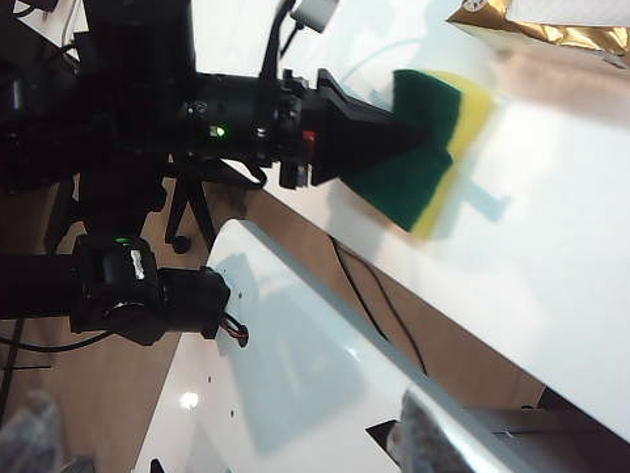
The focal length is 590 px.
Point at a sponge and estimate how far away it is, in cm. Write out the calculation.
Location: (406, 186)
Edge pixels: (382, 212), (451, 74)
Span in the image = sqrt((451 - 382)^2 + (212 - 74)^2) = 154 px
Physical span: about 10.4 cm
Distance = focal length * physical span / span in the image = 590 * 10.4 / 154 = 39.8 cm
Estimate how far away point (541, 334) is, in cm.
32.4
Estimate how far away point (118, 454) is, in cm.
262.6
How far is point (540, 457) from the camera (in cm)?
57.9
